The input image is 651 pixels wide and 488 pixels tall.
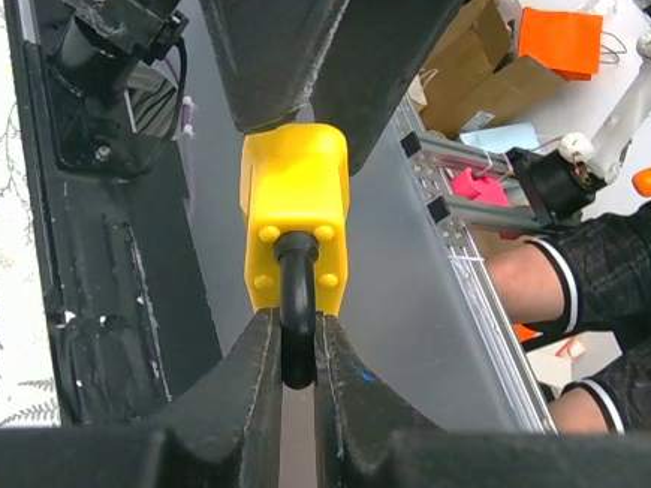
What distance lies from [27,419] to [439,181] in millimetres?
635

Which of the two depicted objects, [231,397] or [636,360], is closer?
[231,397]

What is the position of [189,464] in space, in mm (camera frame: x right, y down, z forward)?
(-9, 15, 40)

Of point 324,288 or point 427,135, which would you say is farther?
point 427,135

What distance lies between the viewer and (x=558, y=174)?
96.4 cm

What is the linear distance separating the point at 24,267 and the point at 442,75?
6.690ft

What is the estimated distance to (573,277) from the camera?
2.887 ft

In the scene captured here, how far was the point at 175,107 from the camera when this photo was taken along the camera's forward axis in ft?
1.835

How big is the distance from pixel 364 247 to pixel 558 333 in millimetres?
444

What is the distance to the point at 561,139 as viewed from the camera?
96.7 cm

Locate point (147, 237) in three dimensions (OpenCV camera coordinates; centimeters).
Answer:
(-14.6, -0.5, 47.4)

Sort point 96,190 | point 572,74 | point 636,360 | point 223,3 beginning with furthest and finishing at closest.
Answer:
point 572,74 > point 636,360 > point 96,190 > point 223,3

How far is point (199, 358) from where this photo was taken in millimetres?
450

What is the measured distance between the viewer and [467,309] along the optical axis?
74.3 cm

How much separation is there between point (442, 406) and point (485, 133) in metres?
1.787

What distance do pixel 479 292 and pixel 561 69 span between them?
1492mm

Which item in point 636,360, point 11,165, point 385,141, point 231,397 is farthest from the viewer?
point 636,360

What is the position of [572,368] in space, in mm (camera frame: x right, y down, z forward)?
(760, 385, 1822)

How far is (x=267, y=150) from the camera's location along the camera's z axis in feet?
0.484

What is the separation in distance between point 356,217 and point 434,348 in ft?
0.563

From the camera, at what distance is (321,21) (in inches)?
5.01

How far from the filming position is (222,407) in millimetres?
84

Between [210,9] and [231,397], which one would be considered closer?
[231,397]
